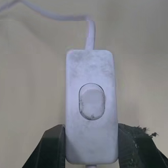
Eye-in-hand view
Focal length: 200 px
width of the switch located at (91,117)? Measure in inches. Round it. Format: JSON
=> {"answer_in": 1}
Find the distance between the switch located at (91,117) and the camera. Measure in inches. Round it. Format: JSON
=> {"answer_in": 4}
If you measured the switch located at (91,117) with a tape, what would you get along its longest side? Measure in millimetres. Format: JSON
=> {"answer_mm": 56}
